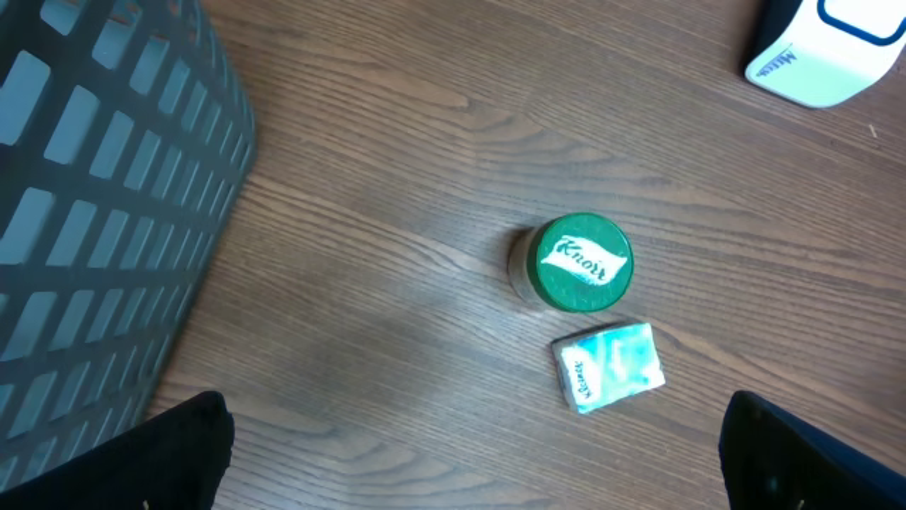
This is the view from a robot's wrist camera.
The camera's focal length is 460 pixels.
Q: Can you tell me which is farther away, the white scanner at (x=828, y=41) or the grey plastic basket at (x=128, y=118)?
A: white scanner
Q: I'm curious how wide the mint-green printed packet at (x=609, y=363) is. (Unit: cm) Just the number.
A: 5.4
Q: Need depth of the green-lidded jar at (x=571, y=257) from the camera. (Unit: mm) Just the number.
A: 294
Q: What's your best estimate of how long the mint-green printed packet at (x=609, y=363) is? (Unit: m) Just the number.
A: 0.076
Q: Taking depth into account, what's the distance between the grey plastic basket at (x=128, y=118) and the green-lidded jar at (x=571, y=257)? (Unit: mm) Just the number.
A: 239
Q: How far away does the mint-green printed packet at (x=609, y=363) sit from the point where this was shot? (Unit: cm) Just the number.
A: 35.0
